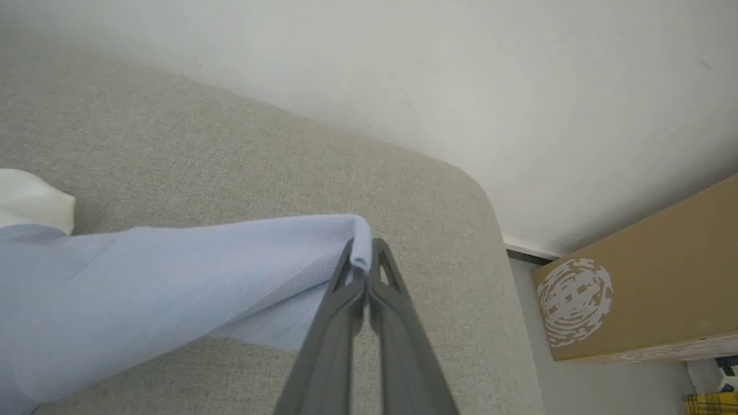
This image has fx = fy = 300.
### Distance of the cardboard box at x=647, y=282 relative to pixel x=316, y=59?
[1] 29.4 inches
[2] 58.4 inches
1

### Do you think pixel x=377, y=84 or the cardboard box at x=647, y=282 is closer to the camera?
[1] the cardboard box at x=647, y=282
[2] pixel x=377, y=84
2

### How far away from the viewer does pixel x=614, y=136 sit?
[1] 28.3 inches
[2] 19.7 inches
2

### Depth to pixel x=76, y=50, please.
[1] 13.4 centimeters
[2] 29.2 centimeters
2

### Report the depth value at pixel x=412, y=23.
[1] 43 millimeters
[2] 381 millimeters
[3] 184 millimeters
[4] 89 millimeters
2

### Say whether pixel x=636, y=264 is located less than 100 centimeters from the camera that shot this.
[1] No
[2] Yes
2

